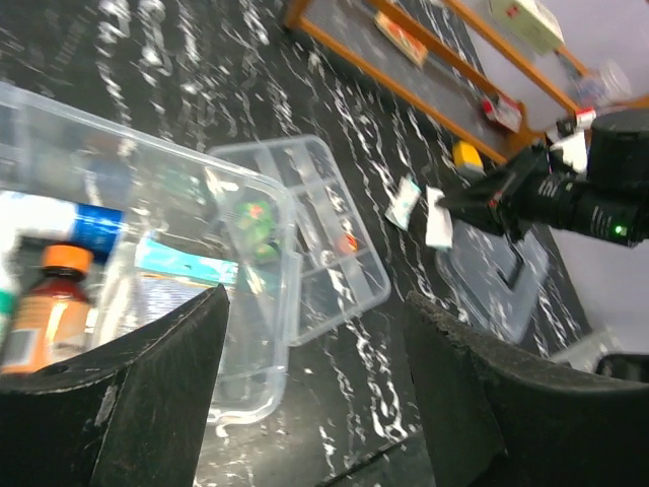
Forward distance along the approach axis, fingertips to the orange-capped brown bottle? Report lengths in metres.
0.033 m.

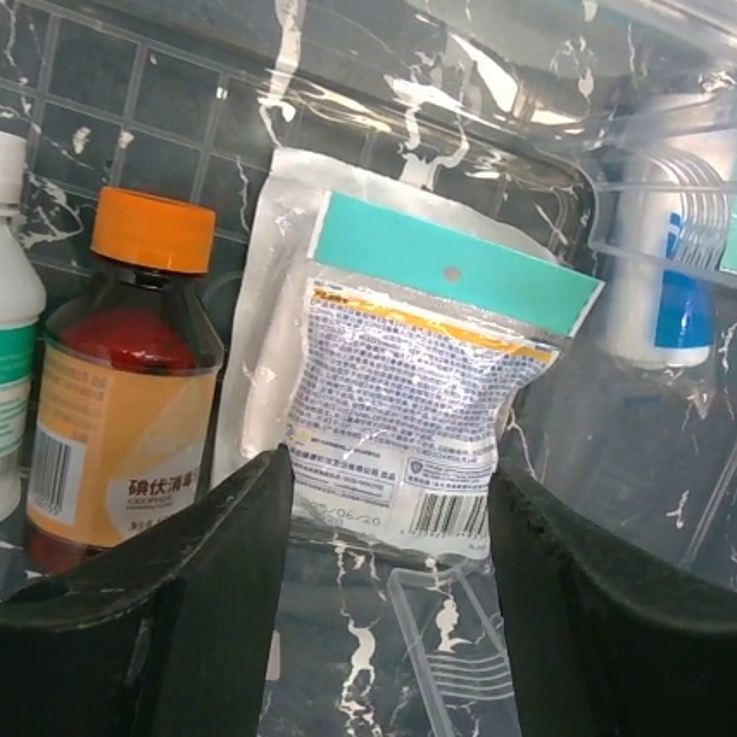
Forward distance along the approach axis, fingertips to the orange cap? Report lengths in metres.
0.049 m.

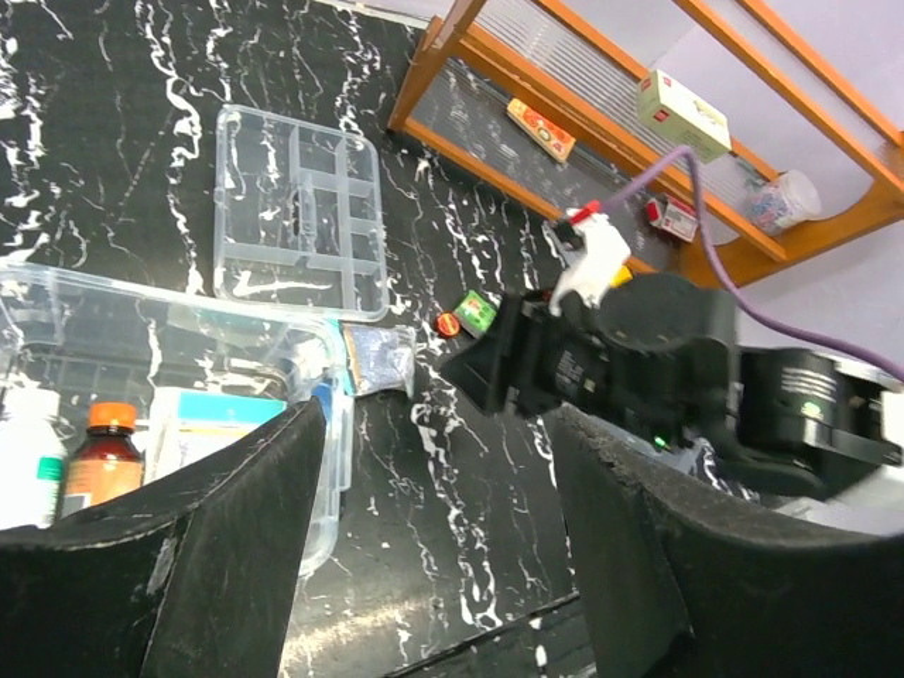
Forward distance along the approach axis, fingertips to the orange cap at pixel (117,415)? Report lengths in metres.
0.119 m.

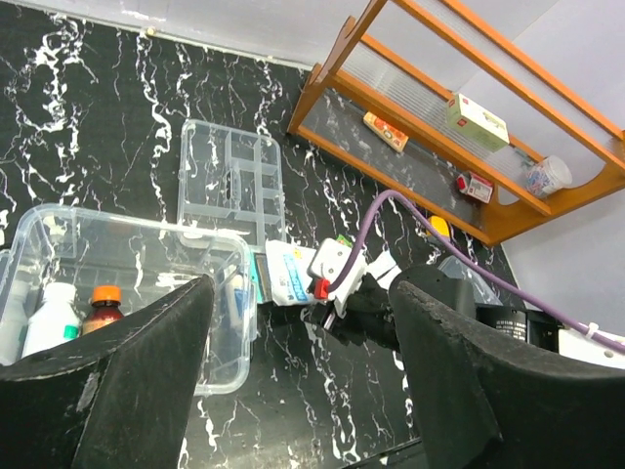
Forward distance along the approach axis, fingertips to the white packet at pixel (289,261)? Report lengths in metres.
0.242 m.

